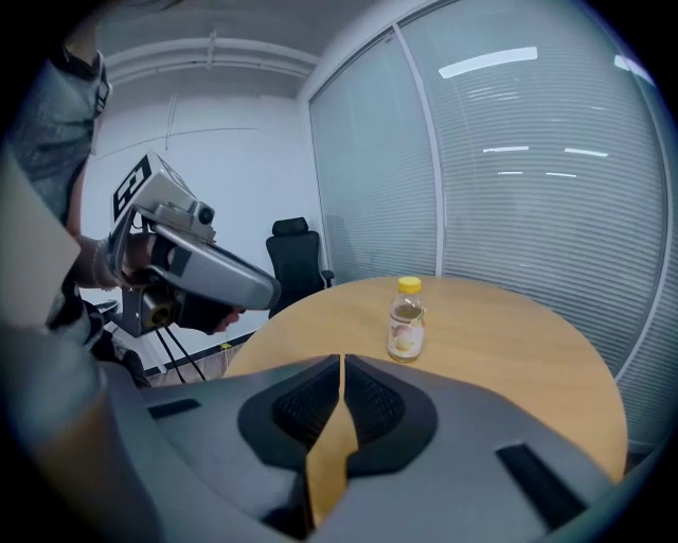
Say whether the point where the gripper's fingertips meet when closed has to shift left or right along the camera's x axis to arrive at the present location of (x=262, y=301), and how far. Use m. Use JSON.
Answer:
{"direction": "left", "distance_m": 0.053}

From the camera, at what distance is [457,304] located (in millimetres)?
466

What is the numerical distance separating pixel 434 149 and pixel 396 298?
80.4 centimetres

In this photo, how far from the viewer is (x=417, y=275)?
888 mm

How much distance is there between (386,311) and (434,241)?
20.58 inches

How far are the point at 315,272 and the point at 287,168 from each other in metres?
1.116

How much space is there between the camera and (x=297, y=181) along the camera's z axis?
4.900 ft

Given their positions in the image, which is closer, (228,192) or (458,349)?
(458,349)

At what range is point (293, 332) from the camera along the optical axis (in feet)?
1.461

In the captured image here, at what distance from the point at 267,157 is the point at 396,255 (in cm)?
153.6

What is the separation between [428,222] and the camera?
0.758 m

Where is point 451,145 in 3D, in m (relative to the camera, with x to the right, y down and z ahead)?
(0.518, -0.603, 0.532)

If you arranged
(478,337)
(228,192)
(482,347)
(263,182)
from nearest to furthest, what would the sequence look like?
(482,347)
(478,337)
(228,192)
(263,182)

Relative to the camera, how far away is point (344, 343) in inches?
15.09

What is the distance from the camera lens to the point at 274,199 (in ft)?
4.686

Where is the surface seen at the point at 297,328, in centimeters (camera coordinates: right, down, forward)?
(-13.5, 16.5, 46.8)

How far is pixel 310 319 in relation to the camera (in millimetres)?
508

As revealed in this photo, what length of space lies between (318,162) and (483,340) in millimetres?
1696

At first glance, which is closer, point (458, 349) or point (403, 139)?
point (458, 349)

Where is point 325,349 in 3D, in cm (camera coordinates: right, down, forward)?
(-3.7, 18.3, 36.8)

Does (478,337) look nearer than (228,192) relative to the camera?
Yes

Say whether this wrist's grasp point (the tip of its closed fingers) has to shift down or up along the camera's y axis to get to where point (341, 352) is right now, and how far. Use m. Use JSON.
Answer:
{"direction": "down", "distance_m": 0.129}

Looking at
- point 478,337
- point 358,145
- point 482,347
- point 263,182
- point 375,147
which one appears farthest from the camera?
point 263,182

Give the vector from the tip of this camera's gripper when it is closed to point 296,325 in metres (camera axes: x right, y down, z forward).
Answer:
(-0.136, 0.108, 0.379)

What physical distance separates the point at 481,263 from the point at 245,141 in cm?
208.6

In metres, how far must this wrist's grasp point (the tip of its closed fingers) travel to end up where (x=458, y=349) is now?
0.349

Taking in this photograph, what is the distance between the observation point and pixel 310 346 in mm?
382
